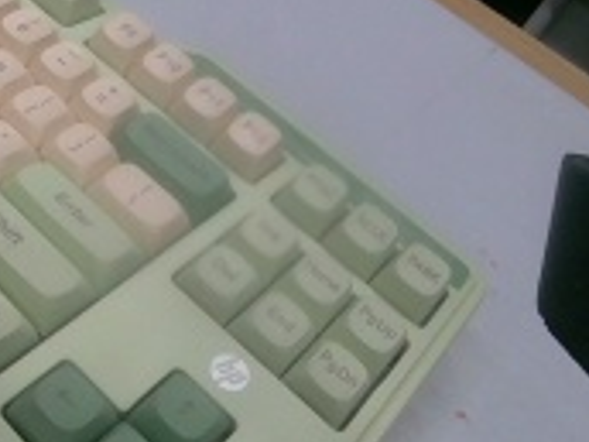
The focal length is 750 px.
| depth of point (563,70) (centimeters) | 51 |
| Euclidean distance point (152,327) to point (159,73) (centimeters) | 9 |
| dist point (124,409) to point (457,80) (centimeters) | 29 |
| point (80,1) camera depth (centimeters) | 24 |
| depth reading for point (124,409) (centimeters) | 17 |
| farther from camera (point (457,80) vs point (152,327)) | point (457,80) |
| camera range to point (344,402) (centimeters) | 19 |
